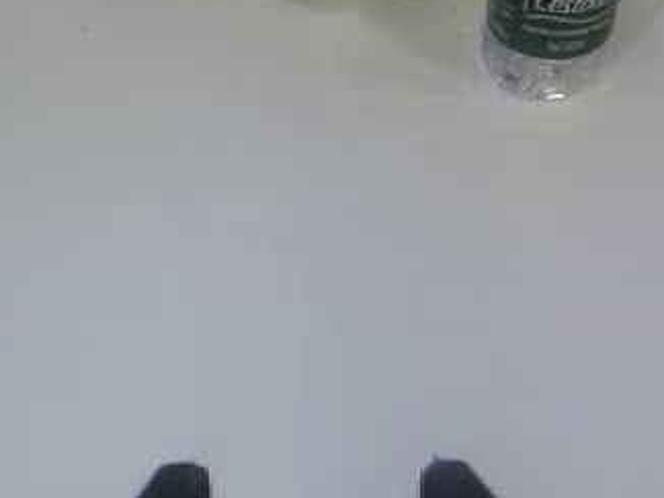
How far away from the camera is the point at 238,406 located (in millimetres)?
385

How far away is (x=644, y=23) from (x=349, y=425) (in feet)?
0.931

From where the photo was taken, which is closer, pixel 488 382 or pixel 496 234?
pixel 488 382

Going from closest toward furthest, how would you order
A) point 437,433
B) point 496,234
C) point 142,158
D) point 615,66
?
1. point 437,433
2. point 496,234
3. point 142,158
4. point 615,66

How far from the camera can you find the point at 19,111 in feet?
1.624

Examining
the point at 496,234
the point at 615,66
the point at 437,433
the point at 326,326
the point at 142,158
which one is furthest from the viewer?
the point at 615,66

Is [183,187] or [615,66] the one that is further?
[615,66]

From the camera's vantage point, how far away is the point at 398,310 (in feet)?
1.360

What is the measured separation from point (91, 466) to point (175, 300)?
3.18 inches

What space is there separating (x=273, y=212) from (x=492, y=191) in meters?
0.099

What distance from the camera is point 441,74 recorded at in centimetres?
51.0

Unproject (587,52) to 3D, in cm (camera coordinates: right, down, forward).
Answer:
(11.8, -9.1, 47.6)

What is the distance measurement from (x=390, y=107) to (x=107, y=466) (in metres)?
0.225

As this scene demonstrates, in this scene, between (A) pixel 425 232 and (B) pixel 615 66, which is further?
(B) pixel 615 66

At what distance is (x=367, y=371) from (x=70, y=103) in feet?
0.702

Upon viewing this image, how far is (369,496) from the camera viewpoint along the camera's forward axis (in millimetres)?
362

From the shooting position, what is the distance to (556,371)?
15.55 inches

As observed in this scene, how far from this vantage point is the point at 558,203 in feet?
1.481

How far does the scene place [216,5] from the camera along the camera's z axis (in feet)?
1.798

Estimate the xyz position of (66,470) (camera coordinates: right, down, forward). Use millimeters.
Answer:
(-98, 82, 369)

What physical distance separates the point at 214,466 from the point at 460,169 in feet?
0.601

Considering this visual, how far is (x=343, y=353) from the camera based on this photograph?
0.401 meters

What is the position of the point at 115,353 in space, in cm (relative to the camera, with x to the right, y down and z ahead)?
(-8.7, 4.2, 40.2)
